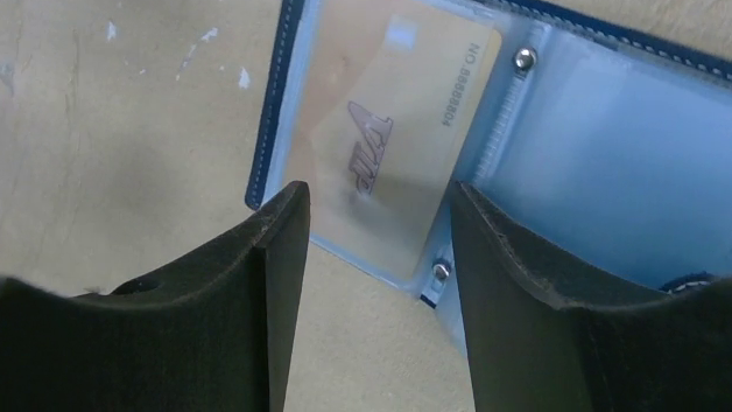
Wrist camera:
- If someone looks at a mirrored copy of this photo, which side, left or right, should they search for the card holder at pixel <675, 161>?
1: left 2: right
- 1
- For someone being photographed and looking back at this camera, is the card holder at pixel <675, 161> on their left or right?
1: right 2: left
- 2
